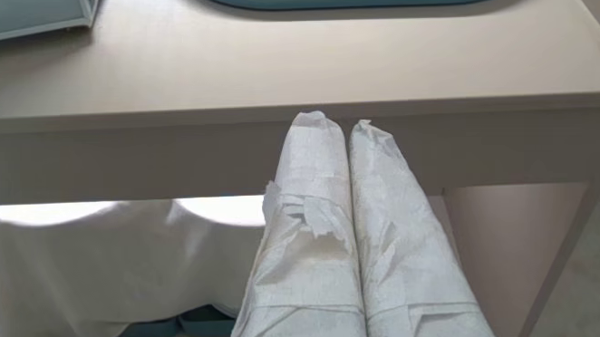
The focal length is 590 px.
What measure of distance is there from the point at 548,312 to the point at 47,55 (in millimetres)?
1153

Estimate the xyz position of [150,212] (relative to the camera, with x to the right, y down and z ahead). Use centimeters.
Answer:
(-17.4, 5.1, 67.9)

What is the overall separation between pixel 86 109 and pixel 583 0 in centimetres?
41.4

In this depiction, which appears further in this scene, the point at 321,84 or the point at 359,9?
the point at 359,9

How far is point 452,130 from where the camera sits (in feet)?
1.45

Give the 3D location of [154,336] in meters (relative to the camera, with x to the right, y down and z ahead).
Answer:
(-0.202, 0.233, 0.809)

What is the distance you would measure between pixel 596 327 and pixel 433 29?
1.02 m

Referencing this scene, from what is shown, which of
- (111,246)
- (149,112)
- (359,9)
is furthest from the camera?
(111,246)

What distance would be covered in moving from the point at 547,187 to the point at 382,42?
24.5 centimetres

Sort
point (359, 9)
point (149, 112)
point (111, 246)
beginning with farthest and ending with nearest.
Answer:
1. point (111, 246)
2. point (359, 9)
3. point (149, 112)

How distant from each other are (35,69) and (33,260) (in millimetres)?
327

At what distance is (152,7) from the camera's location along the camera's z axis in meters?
0.51

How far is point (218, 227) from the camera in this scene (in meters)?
0.66

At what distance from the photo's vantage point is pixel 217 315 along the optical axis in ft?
2.62

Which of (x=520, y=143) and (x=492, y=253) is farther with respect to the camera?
(x=492, y=253)

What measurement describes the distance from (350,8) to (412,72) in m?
0.10

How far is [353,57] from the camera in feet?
1.50

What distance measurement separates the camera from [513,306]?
2.258 feet

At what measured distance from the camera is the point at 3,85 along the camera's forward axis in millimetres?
441

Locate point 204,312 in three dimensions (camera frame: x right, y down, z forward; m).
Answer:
(-0.131, 0.195, 0.796)

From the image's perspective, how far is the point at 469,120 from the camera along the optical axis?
17.06 inches

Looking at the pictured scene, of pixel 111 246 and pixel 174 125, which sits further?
pixel 111 246

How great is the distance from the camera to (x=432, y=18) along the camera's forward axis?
0.49 metres
